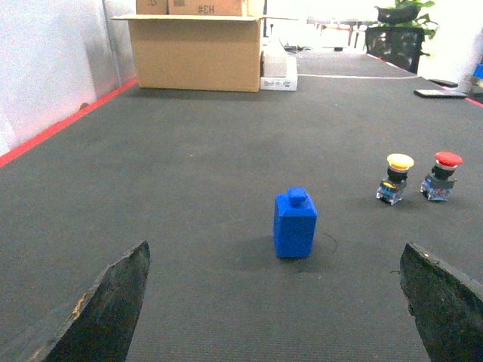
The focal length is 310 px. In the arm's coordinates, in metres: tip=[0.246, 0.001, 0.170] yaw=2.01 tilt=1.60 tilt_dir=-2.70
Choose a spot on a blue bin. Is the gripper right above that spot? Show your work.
Blue bin: at (296, 211)
Where the gripper would land: below the picture
Offset right in the picture ≈ 0.049 m
Offset up in the picture ≈ 0.230 m
Picture right, in the arm's axes = (cos(yaw), sin(yaw)) = (cos(2.01), sin(2.01)) = (-0.425, 0.905)
Picture up, in the arm's axes = (-sin(yaw), cos(yaw)) = (-0.905, -0.425)
Move = offset right * picture right + offset up * picture up = 0.049 * (-0.425, 0.905) + 0.230 * (-0.905, -0.425) = (-0.229, -0.053) m
New position = tip + move = (0.246, 0.001) + (-0.229, -0.053) = (0.017, -0.052) m
Distance to move = sqrt((-0.229)^2 + (-0.053)^2) = 0.235 m
Lined up (within 0.02 m)? 0.235 >= 0.02, so no
